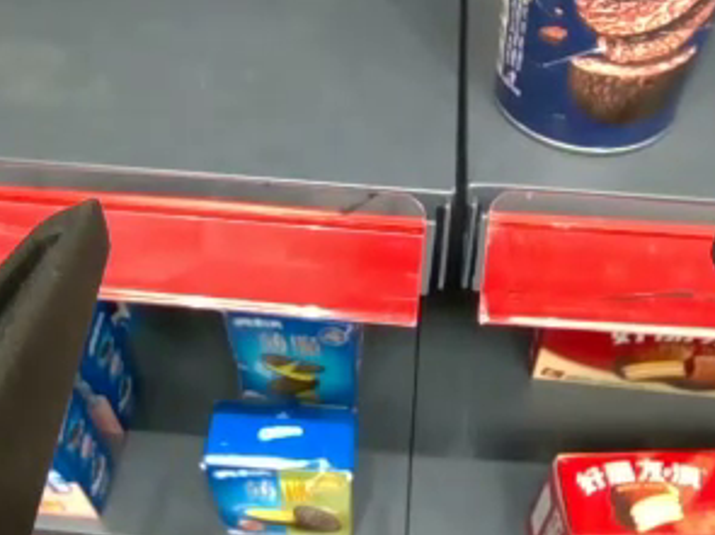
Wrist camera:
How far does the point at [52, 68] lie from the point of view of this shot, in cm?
31.1

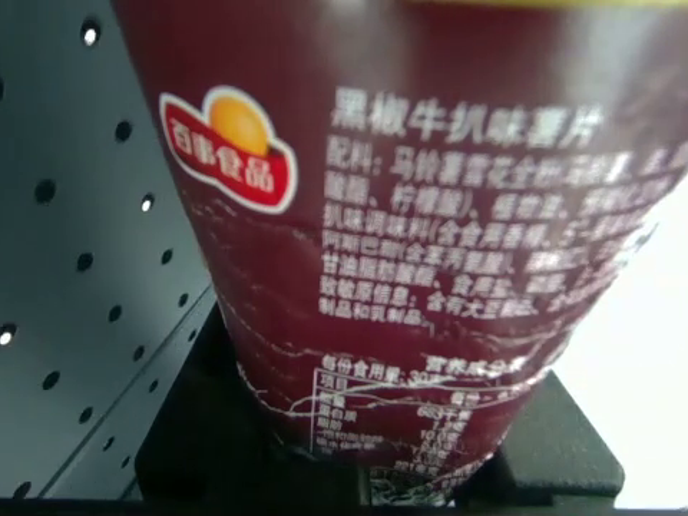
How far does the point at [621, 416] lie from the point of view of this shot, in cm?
23.8

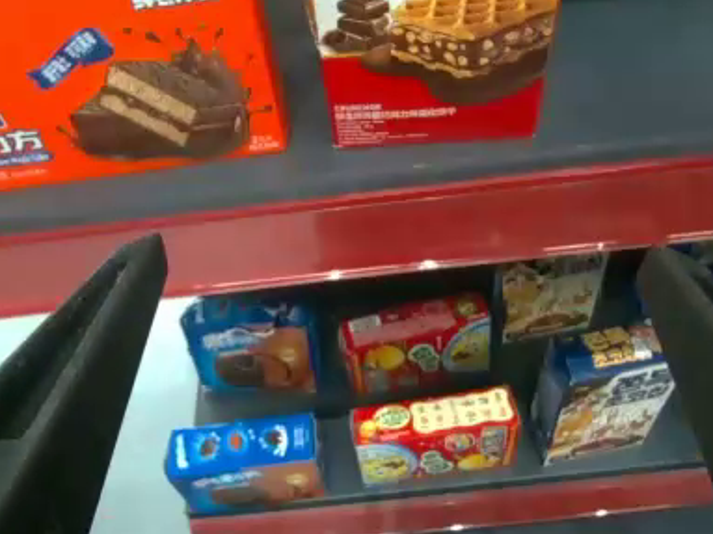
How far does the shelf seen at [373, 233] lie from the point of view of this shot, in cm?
28.4

